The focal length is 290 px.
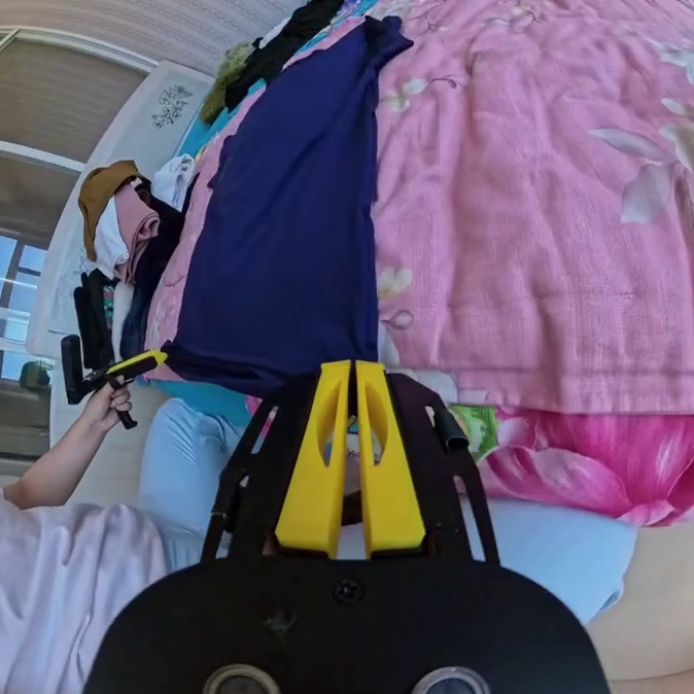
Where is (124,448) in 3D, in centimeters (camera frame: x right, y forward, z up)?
(-112.2, 113.5, -49.4)

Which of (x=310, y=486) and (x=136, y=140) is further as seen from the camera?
(x=136, y=140)

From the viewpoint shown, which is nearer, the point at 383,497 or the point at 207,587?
the point at 207,587

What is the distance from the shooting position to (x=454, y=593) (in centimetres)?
4.0

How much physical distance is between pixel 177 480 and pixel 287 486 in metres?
0.486

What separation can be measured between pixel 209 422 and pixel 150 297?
478 millimetres

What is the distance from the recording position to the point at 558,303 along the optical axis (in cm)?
12.5

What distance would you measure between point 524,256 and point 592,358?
0.211ft

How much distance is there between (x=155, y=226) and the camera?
0.607 meters

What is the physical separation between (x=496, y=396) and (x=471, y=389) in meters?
0.017

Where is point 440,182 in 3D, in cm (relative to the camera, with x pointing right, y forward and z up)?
(7.0, 19.2, 12.4)

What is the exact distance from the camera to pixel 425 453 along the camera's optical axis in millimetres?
76

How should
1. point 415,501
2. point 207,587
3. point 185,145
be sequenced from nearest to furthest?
point 207,587 < point 415,501 < point 185,145

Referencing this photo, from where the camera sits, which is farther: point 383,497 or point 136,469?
point 136,469

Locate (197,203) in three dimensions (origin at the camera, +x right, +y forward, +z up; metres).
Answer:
(-0.387, 0.643, 0.377)

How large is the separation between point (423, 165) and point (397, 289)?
0.358 ft

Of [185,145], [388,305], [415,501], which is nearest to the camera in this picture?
[415,501]

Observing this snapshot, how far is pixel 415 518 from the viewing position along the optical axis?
0.059m

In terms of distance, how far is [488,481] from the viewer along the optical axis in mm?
159

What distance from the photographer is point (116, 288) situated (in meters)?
0.730

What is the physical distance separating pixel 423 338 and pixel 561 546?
15.4 cm

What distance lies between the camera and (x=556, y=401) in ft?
0.418

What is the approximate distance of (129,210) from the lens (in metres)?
0.573
